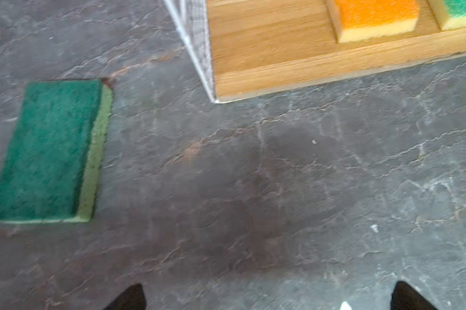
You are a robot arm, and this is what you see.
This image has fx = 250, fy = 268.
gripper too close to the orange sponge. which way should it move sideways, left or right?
left

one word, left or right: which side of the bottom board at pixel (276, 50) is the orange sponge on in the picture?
right

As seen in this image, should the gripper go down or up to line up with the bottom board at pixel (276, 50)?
up

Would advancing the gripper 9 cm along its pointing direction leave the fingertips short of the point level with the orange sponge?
Yes.

